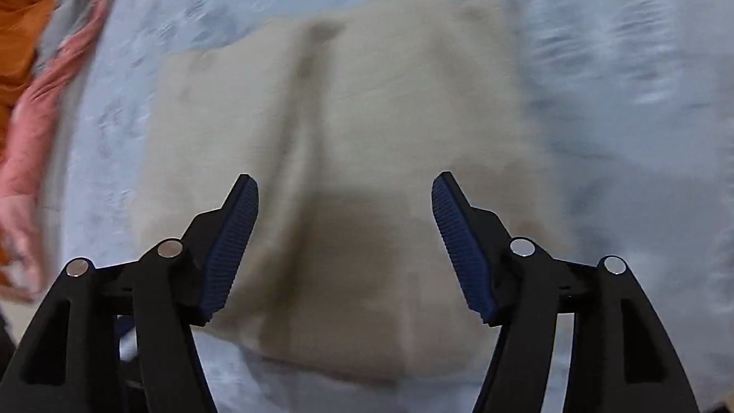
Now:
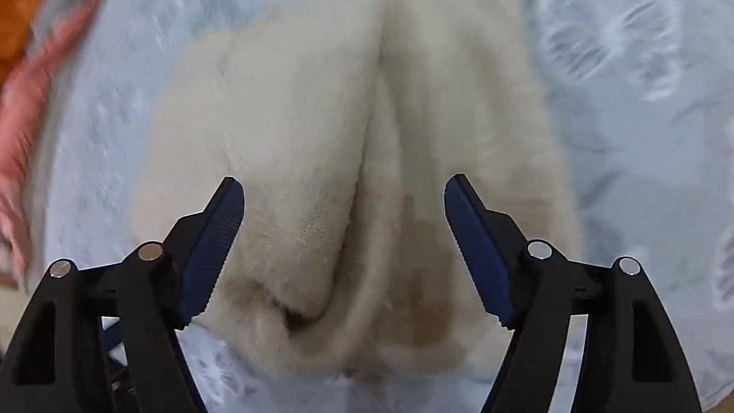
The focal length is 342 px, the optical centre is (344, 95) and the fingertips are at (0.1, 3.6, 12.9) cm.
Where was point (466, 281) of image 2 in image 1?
[455, 281]
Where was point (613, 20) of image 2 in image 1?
[604, 22]
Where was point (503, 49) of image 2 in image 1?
[489, 57]
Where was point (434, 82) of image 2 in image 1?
[420, 90]
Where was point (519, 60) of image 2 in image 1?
[506, 68]
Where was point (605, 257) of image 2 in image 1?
[593, 257]
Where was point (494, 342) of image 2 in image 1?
[489, 346]
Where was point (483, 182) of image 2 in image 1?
[472, 190]
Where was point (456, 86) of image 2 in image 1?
[442, 94]
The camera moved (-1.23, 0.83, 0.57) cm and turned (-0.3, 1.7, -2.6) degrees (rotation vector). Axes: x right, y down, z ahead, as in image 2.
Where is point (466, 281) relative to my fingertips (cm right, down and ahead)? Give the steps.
Match in image 1: (455, 281)
Lens distortion: too large to triangulate
Estimated depth ≈ 14.9 cm
Right of the camera ≈ 6.3 cm
Down from the camera ≈ 9.6 cm
Offset = (right, down, depth) - fingertips = (6.3, 9.6, 14.9) - (0.1, 3.6, 12.9) = (6.2, 6.0, 2.0) cm
Between the fingers? no
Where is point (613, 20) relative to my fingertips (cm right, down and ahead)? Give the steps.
Match in image 1: (604, 22)
Lens distortion: too large to triangulate
Estimated depth ≈ 16.7 cm
Right of the camera ≈ 17.5 cm
Down from the camera ≈ -4.9 cm
Offset = (right, down, depth) - fingertips = (17.5, -4.9, 16.7) - (0.1, 3.6, 12.9) = (17.4, -8.5, 3.8) cm
Between the fingers? no
